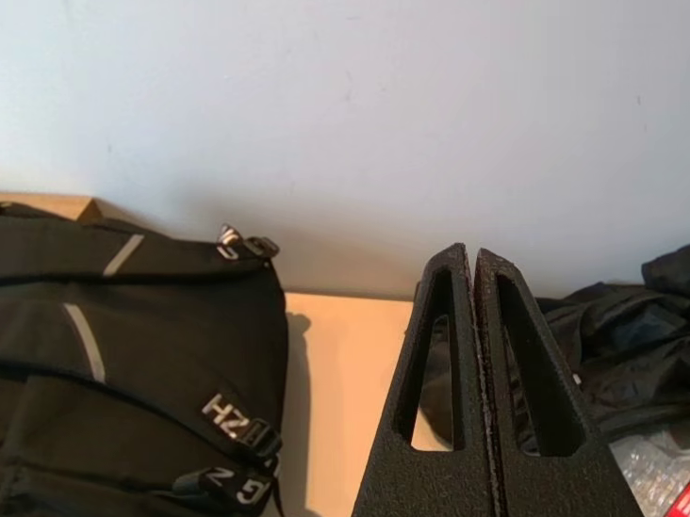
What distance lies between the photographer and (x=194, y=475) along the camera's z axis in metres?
0.504

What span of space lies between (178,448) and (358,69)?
39.5cm

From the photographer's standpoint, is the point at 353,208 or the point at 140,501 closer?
the point at 140,501

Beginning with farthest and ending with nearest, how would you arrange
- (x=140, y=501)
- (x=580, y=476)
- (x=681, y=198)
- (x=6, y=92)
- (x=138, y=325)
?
(x=6, y=92) > (x=681, y=198) > (x=138, y=325) > (x=140, y=501) > (x=580, y=476)

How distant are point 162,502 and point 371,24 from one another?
1.518 ft

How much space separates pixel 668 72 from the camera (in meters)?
0.550

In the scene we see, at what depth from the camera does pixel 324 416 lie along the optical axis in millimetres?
729

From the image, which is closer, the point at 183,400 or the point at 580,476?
the point at 580,476

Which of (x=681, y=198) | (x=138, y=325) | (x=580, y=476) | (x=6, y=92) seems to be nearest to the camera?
(x=580, y=476)

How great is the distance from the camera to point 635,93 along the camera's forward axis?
0.573 meters

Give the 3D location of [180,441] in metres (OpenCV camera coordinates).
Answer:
(-0.135, 0.153, 0.522)

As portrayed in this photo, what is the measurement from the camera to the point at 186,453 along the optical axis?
51.8 centimetres

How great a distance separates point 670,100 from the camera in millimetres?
568

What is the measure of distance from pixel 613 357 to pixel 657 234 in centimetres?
16.2

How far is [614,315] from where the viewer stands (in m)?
0.651

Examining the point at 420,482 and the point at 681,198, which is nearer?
the point at 420,482

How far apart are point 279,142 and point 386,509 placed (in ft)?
2.187

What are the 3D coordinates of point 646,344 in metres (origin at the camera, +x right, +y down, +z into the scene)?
(0.326, 0.093, 0.624)

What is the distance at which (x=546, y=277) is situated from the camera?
0.764m

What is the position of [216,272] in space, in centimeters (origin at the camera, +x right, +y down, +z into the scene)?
(-13.3, 1.6, 66.5)

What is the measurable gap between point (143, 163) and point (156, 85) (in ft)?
0.386

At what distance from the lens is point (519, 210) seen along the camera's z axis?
2.300 feet

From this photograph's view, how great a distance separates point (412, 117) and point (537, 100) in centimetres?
13.1
